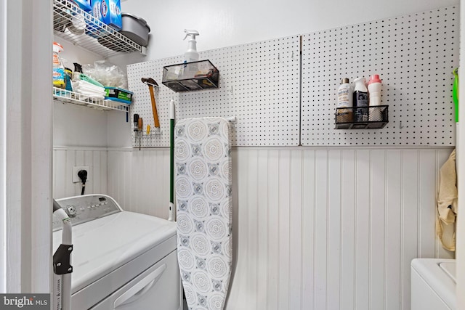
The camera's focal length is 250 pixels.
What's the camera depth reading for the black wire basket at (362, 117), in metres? 1.27 metres
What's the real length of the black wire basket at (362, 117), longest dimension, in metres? 0.27 metres
